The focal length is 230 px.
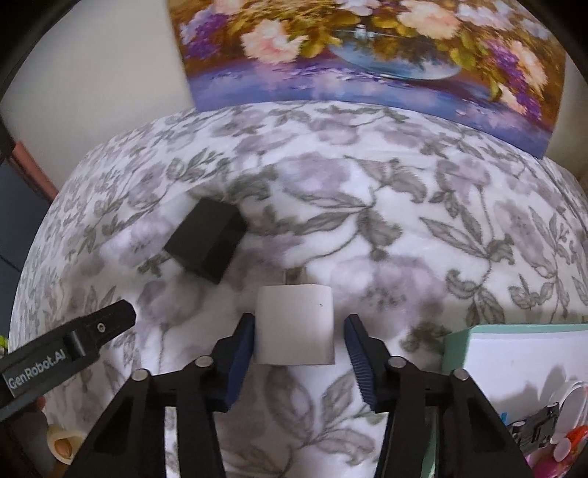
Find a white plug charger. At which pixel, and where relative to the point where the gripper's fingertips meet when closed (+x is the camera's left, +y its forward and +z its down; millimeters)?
[294, 324], offset (3, -24, -6)

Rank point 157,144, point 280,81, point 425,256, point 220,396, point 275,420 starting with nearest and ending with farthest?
point 220,396
point 275,420
point 425,256
point 280,81
point 157,144

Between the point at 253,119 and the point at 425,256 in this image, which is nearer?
the point at 425,256

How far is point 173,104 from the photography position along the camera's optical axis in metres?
0.32

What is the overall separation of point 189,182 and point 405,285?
0.714 feet

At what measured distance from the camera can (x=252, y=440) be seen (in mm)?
102

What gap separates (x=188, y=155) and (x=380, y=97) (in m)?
0.25

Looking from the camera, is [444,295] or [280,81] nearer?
[444,295]

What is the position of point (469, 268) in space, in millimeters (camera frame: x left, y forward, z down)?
(-121, 126, 7)

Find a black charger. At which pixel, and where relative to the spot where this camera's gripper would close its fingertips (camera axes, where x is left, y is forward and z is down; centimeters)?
[206,239], offset (5.9, 0.5, -4.9)

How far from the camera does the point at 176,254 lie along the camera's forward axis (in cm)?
13.2

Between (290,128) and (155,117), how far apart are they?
14.01 inches

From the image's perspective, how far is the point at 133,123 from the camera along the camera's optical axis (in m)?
0.35

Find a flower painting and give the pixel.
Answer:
(368, 55)

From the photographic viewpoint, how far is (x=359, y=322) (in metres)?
0.11

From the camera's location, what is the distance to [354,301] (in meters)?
0.13

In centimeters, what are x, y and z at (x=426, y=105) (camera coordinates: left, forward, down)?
(-16.7, 20.9, -20.0)

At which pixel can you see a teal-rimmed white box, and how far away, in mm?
(456, 342), 94 mm

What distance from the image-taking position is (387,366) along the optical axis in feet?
0.24

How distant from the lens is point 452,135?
195 millimetres

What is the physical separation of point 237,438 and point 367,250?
14.8 cm

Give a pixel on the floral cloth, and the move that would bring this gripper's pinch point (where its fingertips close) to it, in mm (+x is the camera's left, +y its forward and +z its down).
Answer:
(368, 221), offset (-49, 25, -64)
